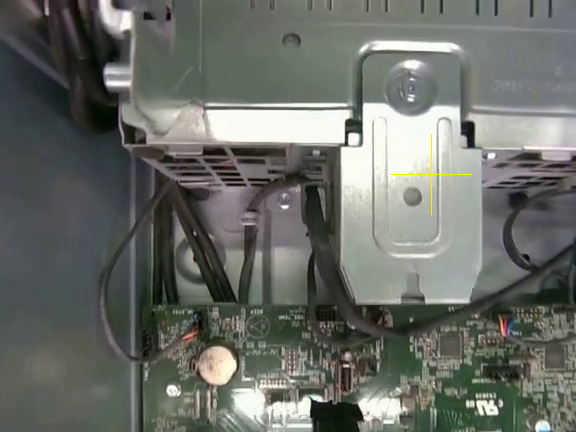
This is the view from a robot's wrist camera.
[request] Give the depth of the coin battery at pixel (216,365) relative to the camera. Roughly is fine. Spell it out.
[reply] two hundred sixteen millimetres
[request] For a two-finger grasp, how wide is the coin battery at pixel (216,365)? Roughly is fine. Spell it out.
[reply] twenty-one millimetres
